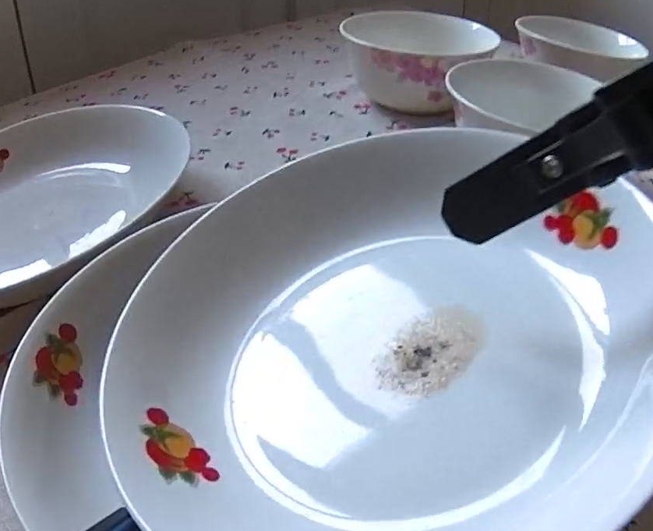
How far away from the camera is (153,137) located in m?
0.33

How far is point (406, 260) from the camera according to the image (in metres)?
0.20

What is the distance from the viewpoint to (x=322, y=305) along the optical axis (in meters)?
0.19

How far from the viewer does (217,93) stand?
0.43m

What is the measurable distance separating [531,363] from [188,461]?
0.10 metres

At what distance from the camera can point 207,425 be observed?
169 mm

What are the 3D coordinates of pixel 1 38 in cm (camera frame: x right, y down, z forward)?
(-37.8, -28.8, 57.8)

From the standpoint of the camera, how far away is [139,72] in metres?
0.48

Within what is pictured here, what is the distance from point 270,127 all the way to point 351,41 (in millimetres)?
79

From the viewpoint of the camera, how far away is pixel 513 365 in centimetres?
16.5

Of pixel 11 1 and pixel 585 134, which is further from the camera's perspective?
pixel 11 1

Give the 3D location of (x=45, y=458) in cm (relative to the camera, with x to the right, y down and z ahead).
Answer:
(-9.0, 5.7, 16.1)

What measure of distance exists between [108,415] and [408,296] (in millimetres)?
100

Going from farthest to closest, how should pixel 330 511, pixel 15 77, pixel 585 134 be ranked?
pixel 15 77
pixel 330 511
pixel 585 134

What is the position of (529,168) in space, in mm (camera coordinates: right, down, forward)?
(47, -24, 131)

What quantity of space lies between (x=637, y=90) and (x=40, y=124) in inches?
13.97

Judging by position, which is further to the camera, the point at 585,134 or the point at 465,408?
the point at 465,408

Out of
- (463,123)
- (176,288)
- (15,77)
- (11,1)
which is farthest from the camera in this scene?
(15,77)

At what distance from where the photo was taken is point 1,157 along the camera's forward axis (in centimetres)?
33.4

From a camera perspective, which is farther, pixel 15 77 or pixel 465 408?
pixel 15 77

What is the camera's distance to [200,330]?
0.617 feet

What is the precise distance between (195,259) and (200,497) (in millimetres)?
84
